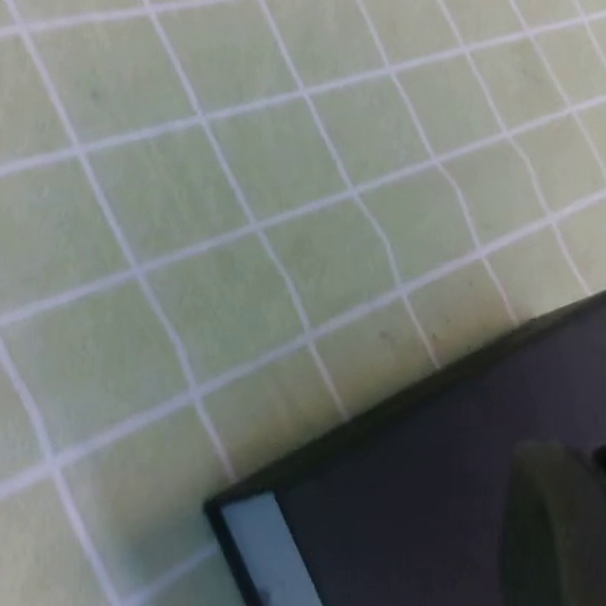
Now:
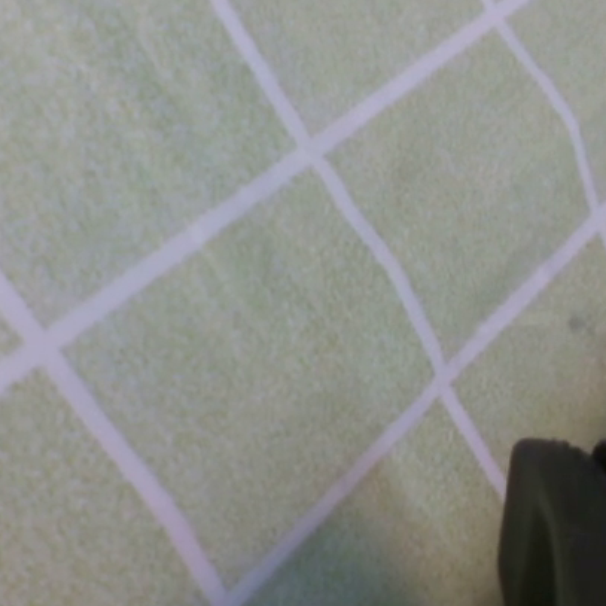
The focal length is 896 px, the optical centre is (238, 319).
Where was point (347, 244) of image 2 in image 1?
[267, 266]
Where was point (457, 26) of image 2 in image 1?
[331, 191]
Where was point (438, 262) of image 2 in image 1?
[310, 285]
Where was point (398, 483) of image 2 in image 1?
[280, 371]
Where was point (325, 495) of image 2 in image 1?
[245, 363]
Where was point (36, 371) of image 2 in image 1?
[133, 279]
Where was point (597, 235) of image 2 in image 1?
[400, 298]
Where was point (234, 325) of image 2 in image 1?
[213, 284]
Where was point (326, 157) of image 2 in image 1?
[262, 230]
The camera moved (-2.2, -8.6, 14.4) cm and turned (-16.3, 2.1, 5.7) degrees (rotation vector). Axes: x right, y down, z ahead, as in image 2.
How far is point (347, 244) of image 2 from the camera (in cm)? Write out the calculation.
Same point in image 1: (267, 266)
Lens distortion: small
Corrected for the turn = (267, 266) rotated by (16.3, -2.1, -5.7) degrees = (216, -2)
Shift in y = -2 − 244 = -246 px
Pixels from centre = -2 − 319 = -321 px
Depth = (focal length × move down − pixels from centre × move ahead) / shift = (896 × (-8.6) − (-321) × 14.4) / (-246) = (-7705.6 − (-4622.4)) / (-246) = -3083.2 / (-246) = 12.5 cm
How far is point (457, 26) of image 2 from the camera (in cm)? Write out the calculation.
Same point in image 1: (331, 191)
Lens distortion: small
Corrected for the turn = (331, 191) rotated by (16.3, -2.1, -5.7) degrees = (277, -95)
Shift in x = 277 − 457 = -180 px
Pixels from centre = 277 − 238 = 39 px
Depth = (focal length × move right − pixels from centre × move ahead) / shift = (896 × (-2.2) − 39 × 14.4) / (-180) = (-1971.2 − 561.6) / (-180) = -2532.8 / (-180) = 14.1 cm
